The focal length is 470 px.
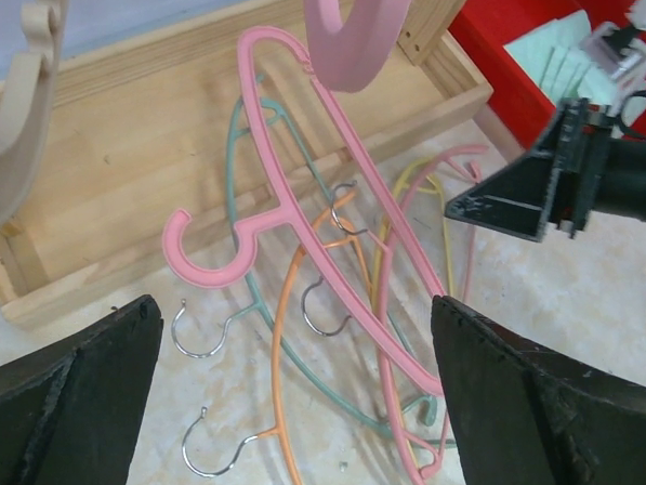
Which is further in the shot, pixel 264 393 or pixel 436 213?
pixel 436 213

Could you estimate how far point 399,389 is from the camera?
0.473 m

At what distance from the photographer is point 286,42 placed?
0.509m

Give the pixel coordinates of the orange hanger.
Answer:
[278, 367]

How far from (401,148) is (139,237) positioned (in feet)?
1.038

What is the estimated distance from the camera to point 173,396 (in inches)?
16.79

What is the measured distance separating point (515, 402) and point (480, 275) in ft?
1.524

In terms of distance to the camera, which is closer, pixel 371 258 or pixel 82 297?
pixel 82 297

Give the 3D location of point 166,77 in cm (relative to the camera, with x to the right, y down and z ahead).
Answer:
(-18.5, -19.5, 54.2)

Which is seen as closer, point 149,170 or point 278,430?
point 278,430

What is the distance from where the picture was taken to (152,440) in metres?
0.410

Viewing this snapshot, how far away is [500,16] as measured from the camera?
27.30 inches

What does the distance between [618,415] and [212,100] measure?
54.2cm

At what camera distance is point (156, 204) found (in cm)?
48.4

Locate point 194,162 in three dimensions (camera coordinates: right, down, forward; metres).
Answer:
(-0.143, -0.088, 0.510)

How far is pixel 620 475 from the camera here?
6.5 cm

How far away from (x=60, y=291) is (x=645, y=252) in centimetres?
65.9

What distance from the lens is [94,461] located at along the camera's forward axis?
97 mm
